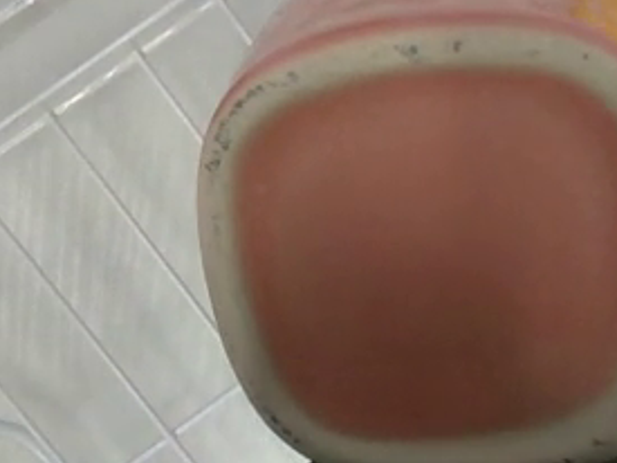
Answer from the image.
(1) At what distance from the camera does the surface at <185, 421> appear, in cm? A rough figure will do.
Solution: The depth is 28 centimeters.
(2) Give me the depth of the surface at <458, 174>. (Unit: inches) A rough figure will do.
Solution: Looks like 3 inches.
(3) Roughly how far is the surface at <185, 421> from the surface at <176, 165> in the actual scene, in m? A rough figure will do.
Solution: Somewhere around 0.08 meters.
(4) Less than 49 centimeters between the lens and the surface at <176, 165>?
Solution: Yes.
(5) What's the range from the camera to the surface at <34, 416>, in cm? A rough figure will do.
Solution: Looks like 29 centimeters.
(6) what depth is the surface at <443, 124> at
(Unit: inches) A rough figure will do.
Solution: It's roughly 3 inches from the lens.
